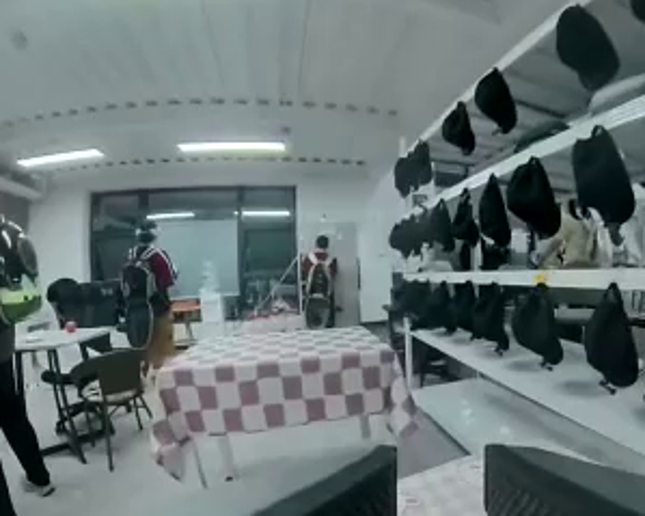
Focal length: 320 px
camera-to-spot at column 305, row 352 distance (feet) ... 4
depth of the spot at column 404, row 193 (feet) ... 7
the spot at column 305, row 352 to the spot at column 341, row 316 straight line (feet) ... 12
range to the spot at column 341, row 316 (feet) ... 16
